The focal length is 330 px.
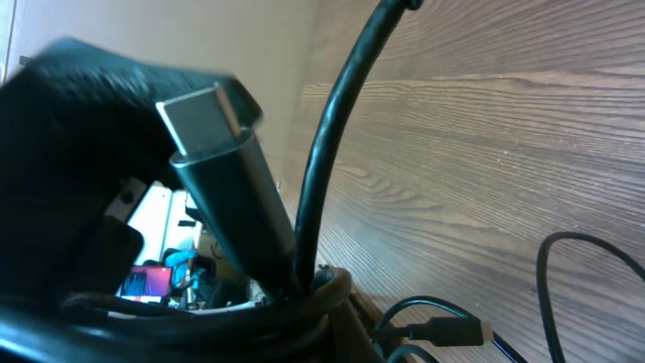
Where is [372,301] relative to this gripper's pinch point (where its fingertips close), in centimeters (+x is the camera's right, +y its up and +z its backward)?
(8.1, -15.3, -40.6)

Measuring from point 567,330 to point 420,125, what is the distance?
292 mm

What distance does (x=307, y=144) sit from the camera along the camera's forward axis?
2.774 ft

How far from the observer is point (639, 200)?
23.9cm

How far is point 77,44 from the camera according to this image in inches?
3.99

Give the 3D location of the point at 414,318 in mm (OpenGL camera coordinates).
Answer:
(122, -178, -418)

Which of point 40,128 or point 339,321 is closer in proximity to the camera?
point 339,321

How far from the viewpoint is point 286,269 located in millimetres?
80

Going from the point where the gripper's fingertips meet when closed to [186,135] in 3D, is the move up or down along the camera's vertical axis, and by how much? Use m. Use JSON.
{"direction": "up", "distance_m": 0.044}

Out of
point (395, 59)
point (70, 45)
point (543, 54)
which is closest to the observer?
point (70, 45)

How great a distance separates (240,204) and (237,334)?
2.7 cm

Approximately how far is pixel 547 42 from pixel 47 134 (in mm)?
400

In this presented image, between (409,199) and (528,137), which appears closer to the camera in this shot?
(528,137)

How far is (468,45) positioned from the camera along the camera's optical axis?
0.41 metres

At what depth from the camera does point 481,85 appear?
0.39m

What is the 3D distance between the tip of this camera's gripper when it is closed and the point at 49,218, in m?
0.10

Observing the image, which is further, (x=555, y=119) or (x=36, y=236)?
(x=555, y=119)

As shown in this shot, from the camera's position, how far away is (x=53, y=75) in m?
0.10

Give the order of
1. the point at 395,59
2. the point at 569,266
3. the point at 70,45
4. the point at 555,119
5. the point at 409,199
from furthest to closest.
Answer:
the point at 395,59 → the point at 409,199 → the point at 555,119 → the point at 569,266 → the point at 70,45

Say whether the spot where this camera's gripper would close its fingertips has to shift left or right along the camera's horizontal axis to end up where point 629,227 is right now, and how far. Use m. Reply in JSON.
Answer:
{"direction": "right", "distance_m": 0.231}

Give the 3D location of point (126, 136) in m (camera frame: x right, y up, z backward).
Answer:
(-0.071, 0.016, -0.120)

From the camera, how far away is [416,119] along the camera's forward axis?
1.569 feet

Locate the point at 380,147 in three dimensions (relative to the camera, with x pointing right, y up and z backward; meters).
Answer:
(0.103, 0.054, -0.553)

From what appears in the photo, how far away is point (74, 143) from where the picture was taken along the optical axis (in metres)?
0.12

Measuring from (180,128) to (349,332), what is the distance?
5.4 centimetres

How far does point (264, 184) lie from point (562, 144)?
32.0 centimetres

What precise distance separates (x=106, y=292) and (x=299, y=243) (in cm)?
8.6
